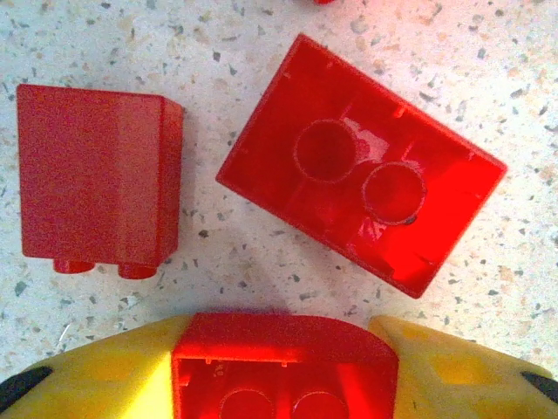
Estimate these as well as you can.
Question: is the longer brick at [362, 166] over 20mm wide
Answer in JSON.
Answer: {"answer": true}

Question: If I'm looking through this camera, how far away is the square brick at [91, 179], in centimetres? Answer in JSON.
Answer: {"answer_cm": 7.3}

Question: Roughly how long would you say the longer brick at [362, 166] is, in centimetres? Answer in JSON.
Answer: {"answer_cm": 4.8}

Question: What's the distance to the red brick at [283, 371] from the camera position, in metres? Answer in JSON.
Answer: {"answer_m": 0.084}

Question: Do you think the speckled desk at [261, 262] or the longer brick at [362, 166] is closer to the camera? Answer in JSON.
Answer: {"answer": "longer brick"}

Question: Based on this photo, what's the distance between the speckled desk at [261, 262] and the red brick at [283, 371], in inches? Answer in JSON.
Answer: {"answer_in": 1.1}

